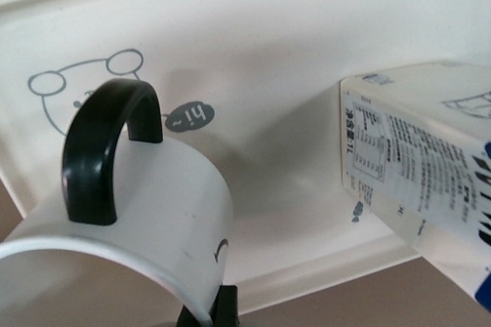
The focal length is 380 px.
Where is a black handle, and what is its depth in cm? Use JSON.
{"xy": [122, 101], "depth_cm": 11.6}
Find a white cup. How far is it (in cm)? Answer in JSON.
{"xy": [65, 282], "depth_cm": 17.5}
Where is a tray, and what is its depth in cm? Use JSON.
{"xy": [244, 28], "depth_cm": 20.0}
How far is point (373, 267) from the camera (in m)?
0.270
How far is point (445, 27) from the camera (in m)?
0.219
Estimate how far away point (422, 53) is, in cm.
22.3
